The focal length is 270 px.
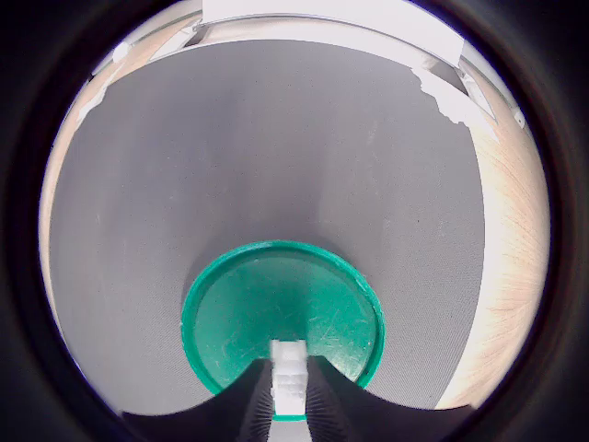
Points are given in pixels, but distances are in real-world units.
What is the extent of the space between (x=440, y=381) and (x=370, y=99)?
16.8 centimetres

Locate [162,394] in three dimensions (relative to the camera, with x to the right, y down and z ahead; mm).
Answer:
(-78, 97, 87)

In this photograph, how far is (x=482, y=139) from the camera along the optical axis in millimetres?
121

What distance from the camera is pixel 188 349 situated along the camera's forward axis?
3.58 inches

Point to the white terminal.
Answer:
(287,373)

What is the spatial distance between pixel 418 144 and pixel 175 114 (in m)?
0.13

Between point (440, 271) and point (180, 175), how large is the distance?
131mm

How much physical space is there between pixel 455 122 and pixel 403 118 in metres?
0.05

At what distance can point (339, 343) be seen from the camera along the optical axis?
95 millimetres

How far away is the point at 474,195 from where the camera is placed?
111 mm

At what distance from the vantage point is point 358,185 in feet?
0.36

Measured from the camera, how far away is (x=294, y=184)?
0.11 m

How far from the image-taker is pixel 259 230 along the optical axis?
0.10m

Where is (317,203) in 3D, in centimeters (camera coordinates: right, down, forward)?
(0.9, -1.0, 10.8)

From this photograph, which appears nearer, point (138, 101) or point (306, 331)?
point (306, 331)

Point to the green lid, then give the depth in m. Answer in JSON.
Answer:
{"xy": [276, 309], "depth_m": 0.097}

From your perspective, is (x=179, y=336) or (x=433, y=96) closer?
(x=179, y=336)

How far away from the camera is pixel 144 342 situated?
3.69 inches
